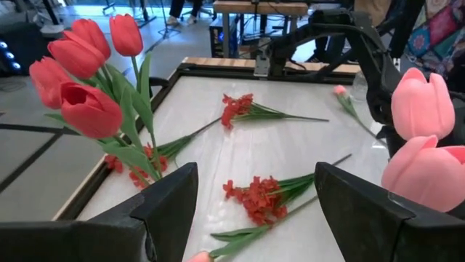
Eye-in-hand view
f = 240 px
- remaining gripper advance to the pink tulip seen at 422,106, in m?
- 0.046m.
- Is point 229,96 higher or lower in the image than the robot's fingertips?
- Higher.
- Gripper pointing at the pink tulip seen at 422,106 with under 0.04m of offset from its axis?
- Nope.
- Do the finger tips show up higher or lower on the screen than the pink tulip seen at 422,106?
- Lower.
